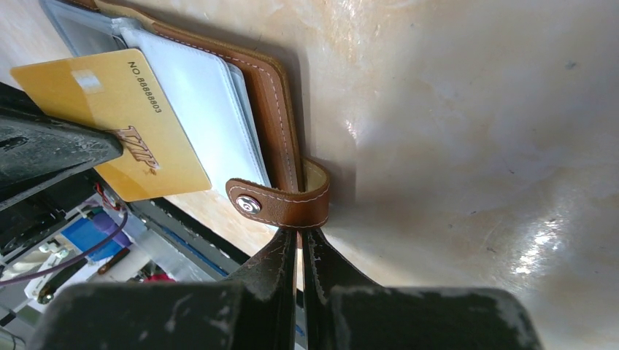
is the gripper left of the tan-yellow credit card located at (97, 90)?
Answer:
nope
Someone wants to drag the tan-yellow credit card located at (97, 90) to the little brown strap located at (285, 209). Do they drag it right or left in the picture?
Answer:
right
Judging by the image, which way, down or up, should the tan-yellow credit card located at (97, 90) go to reach the little brown strap located at (285, 209)?
Answer:
down
Moving 0.023 m along the pointing direction, do the gripper's fingertips overshoot the tan-yellow credit card located at (97, 90)?
Answer:
nope
